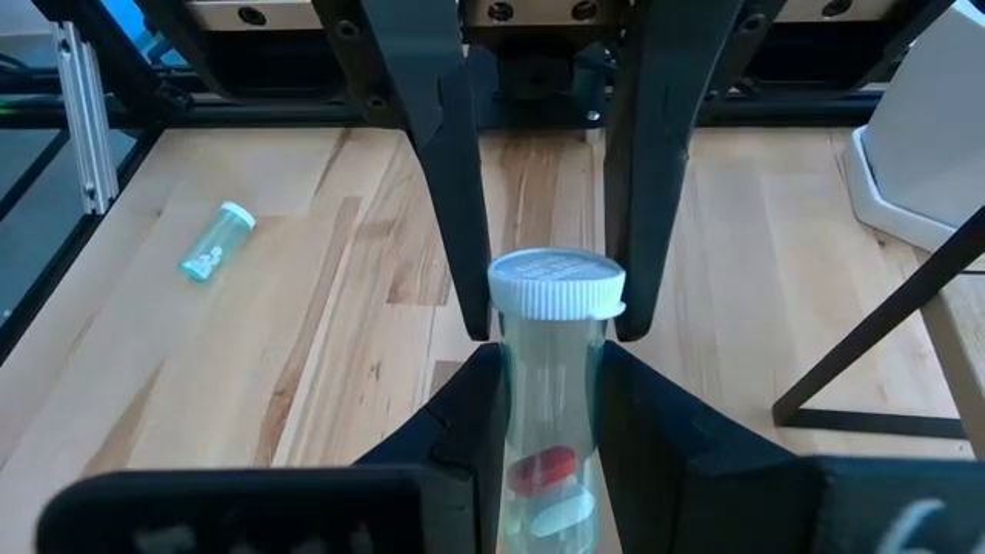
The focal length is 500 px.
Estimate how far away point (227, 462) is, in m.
0.298
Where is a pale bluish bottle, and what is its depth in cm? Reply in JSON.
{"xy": [227, 231], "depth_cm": 37.8}
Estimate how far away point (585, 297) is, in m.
0.091
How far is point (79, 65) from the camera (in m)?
0.401
